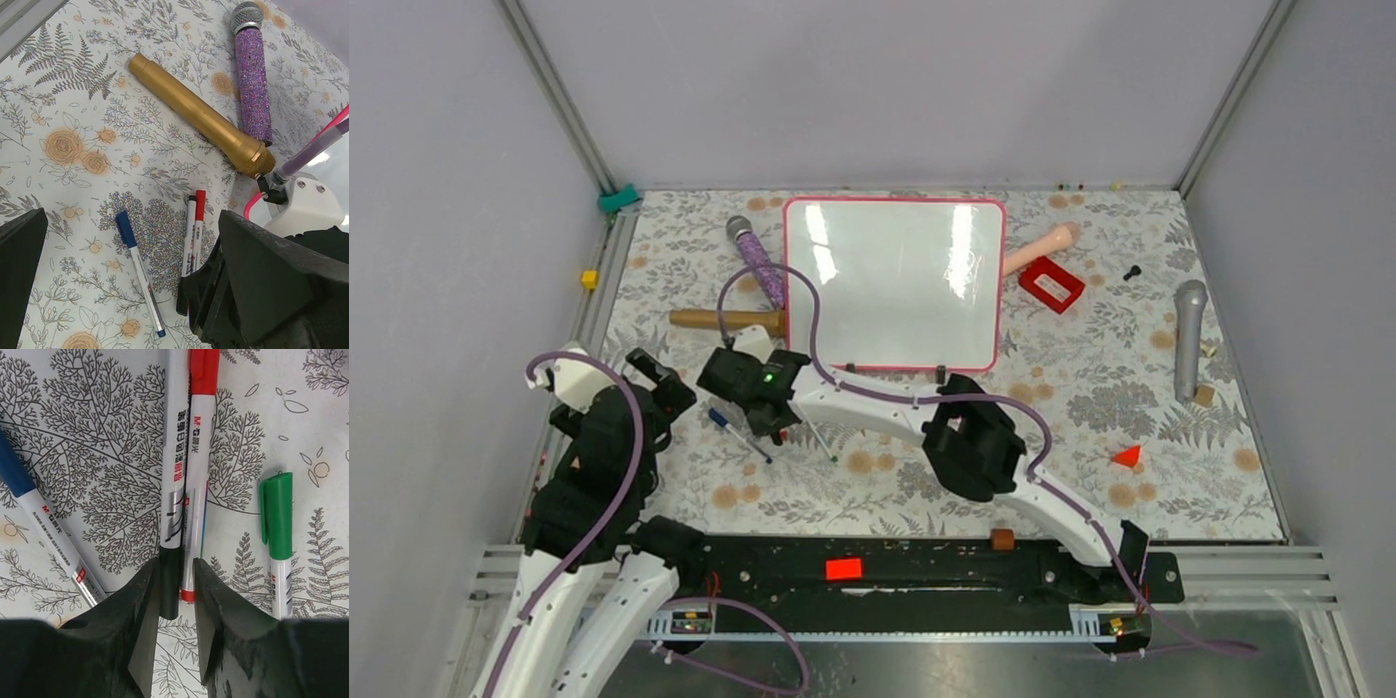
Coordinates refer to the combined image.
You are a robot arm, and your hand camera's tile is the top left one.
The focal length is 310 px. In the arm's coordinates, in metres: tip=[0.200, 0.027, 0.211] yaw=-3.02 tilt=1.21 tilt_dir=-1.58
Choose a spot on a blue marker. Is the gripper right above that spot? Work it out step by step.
Blue marker: pixel (139, 269)
Where the gripper would land: (71, 250)
Offset right in the picture ≈ 0.074 m
Offset up in the picture ≈ -0.018 m
Picture right, in the arm's axes = (cos(yaw), sin(yaw)) = (cos(-3.02), sin(-3.02)) = (-0.993, -0.121)
Picture up, in the arm's axes = (-sin(yaw), cos(yaw)) = (0.121, -0.993)
Move = offset right × picture right + offset up × picture up = 0.074 × (-0.993, -0.121) + (-0.018) × (0.121, -0.993) = (-0.076, 0.009) m
New position = tip + move = (0.200, 0.027) + (-0.076, 0.009) = (0.124, 0.036) m
Distance to move = √((-0.076)² + 0.009²) = 0.077 m
Lined up (within 0.02 m)? 0.077 ≥ 0.02, so no
